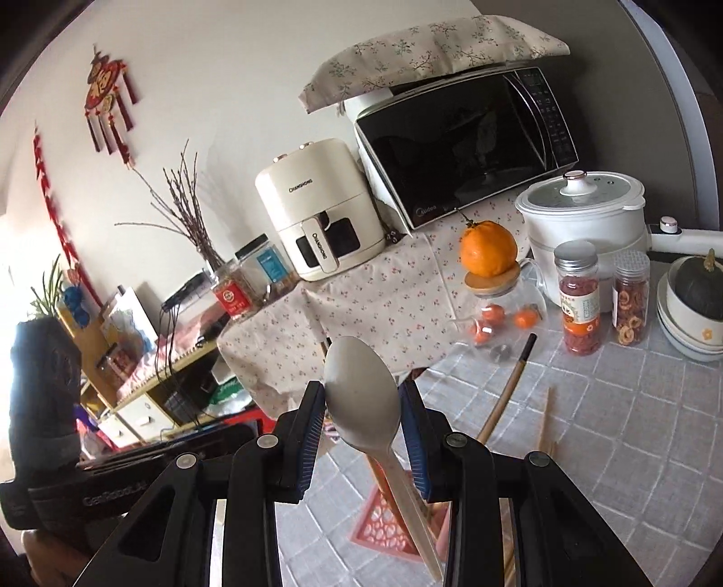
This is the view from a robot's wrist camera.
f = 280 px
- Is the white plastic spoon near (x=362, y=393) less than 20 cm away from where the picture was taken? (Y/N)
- Y
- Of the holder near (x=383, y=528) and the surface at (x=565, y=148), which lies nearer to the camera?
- The holder near (x=383, y=528)
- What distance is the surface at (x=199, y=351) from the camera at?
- Roughly 68.7 cm
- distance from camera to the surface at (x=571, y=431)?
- Roughly 22.7 cm
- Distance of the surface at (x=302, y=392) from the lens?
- Roughly 71.6 cm
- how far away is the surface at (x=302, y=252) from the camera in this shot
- Roughly 58.9 cm
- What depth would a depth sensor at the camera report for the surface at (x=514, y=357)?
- Roughly 36.4 cm
